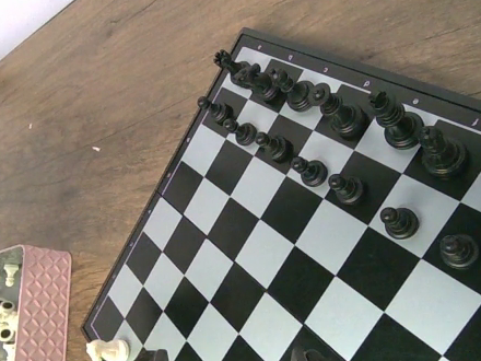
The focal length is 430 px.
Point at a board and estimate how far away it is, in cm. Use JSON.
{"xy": [244, 263], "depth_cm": 27.1}
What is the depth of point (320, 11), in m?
0.29
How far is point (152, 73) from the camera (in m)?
0.41
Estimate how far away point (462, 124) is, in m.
0.20
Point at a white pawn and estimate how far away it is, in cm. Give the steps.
Position in the image: (113, 352)
Edge pixels: (86, 351), (128, 351)
Apparent size = 128 - 86 = 42 px
True size ~ 3.1 cm
Distance from the camera = focal length * true size / apparent size = 430 * 3.1 / 42 = 31.7 cm
